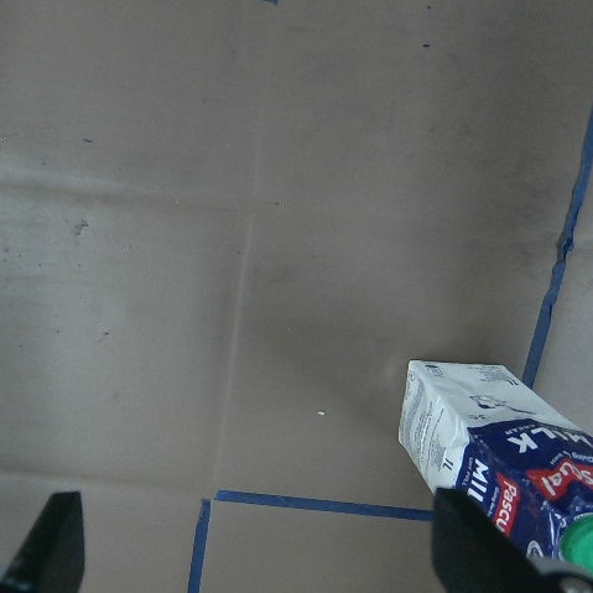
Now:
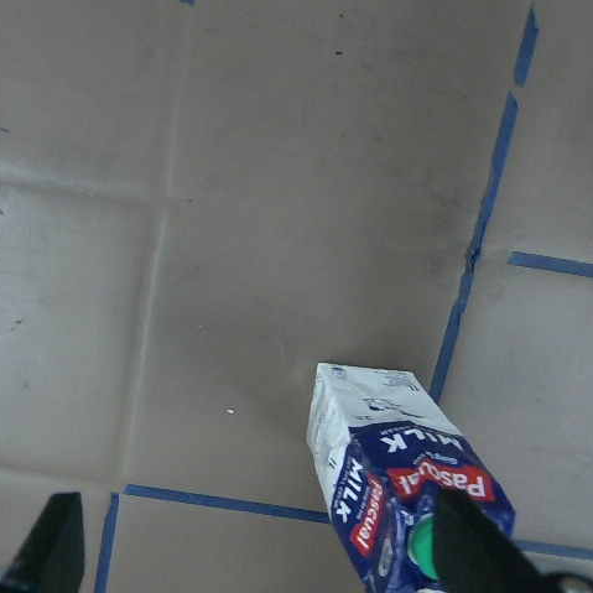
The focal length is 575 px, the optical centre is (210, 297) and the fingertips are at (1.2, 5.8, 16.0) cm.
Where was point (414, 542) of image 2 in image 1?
[566, 544]
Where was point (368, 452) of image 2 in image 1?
[498, 454]
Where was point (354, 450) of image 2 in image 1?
[478, 450]
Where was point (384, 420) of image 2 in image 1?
[501, 418]
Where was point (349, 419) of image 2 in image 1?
[465, 418]
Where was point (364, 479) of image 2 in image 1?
[491, 480]
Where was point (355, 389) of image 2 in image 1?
[457, 386]
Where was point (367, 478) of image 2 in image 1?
[495, 479]
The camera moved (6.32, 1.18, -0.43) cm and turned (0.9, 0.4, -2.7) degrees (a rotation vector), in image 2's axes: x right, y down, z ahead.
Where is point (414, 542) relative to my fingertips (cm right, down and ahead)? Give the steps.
In image 1: (566, 544)
Lens distortion: small
With the camera's turn undone = (566, 544) rotated by (-0.9, -0.4, 2.7) degrees = (551, 570)
Shift in x = 551 - 414 = 137 px
Pixels from centre = 551 - 210 = 341 px
Depth = (focal length × move right - pixels from centre × move ahead) / shift = (575 × 6.32 - 341 × (-0.43)) / 137 = (3634 - (-146.63)) / 137 = 3780.63 / 137 = 27.6 cm
Right of the camera = (x - centre x) × depth / focal length = (414 - 210) × 27.6 / 575 = 9.8 cm
Down from the camera = (y - centre y) × depth / focal length = (542 - 297) × 27.6 / 575 = 11.8 cm
Offset = (right, down, depth) - fingertips = (9.8, 11.8, 27.6) - (1.2, 5.8, 16.0) = (8.6, 6.0, 11.6) cm
Would closing now pinch that exact spot? no
